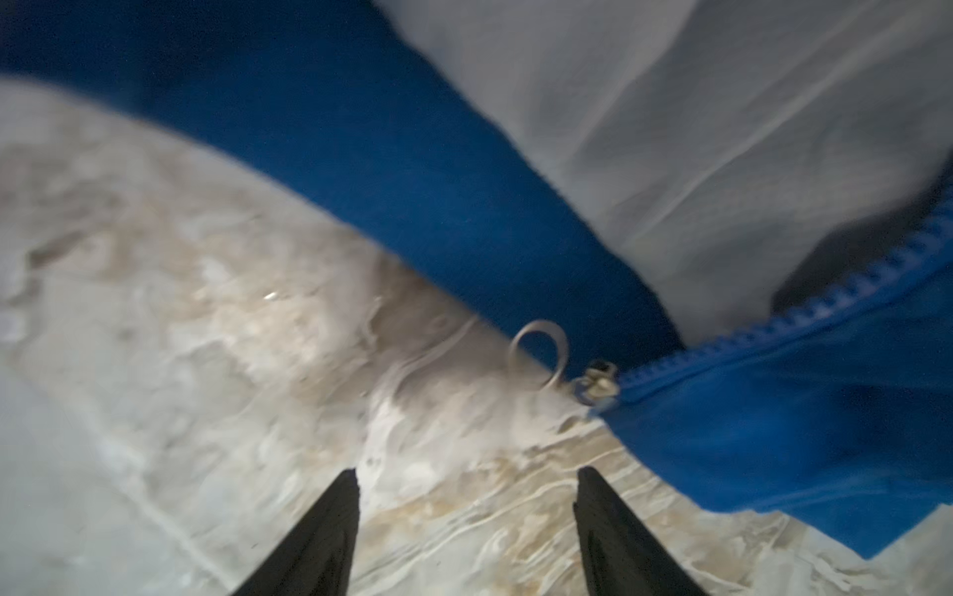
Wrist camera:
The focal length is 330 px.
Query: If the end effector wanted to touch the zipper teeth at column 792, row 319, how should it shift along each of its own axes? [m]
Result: right: 0.067 m, up: 0.052 m and back: 0.003 m
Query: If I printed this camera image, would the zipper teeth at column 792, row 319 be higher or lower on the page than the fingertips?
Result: higher
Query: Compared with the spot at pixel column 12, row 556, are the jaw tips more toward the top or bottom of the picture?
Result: top
